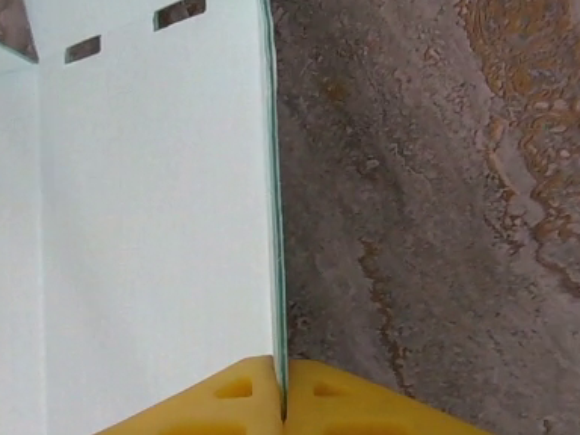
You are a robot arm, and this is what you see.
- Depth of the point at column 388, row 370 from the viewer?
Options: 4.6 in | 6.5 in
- 6.5 in
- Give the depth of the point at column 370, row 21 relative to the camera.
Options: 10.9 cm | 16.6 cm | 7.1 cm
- 16.6 cm
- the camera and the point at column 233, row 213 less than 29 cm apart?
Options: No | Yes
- Yes
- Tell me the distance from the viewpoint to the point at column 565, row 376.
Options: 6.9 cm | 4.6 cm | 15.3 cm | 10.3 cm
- 15.3 cm
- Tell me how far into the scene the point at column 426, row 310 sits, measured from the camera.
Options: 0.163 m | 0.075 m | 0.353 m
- 0.163 m
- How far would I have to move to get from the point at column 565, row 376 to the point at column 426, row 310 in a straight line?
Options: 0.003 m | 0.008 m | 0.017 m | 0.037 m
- 0.037 m
